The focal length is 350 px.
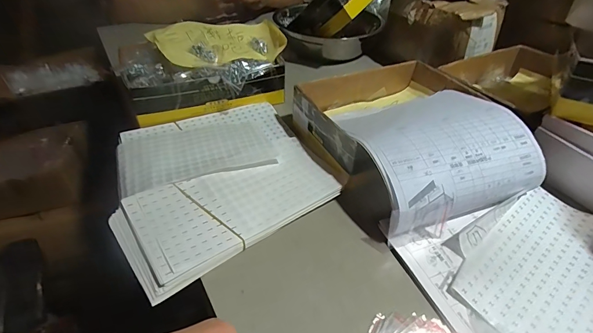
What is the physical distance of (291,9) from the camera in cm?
83.5

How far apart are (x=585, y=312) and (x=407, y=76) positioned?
16.75 inches

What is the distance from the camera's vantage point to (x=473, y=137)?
16.56 inches

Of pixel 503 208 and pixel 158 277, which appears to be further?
pixel 503 208

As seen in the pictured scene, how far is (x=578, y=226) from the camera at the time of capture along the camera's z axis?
424mm

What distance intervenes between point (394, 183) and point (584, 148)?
0.883ft

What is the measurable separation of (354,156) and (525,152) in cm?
20.8

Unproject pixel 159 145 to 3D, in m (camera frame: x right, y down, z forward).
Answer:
(-0.198, -0.030, 0.501)

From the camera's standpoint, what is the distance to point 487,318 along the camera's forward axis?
325 mm

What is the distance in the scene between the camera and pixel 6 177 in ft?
3.012

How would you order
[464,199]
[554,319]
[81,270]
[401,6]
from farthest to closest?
[81,270]
[401,6]
[464,199]
[554,319]

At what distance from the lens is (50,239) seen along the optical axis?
94.8 cm

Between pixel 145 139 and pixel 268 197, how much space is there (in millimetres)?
233

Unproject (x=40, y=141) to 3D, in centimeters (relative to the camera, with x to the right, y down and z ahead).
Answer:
(-81.1, -7.8, 109.7)

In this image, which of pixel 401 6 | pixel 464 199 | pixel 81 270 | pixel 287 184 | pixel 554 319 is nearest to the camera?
pixel 554 319

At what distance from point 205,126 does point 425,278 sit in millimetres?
378

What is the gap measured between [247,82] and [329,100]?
0.455 feet

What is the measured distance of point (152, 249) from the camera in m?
0.362

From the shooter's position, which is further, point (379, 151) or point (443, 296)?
point (379, 151)

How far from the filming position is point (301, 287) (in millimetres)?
352

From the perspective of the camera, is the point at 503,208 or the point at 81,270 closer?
the point at 503,208

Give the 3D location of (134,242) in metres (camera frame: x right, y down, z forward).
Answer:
(-0.175, 0.082, 0.375)

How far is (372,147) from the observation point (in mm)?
404
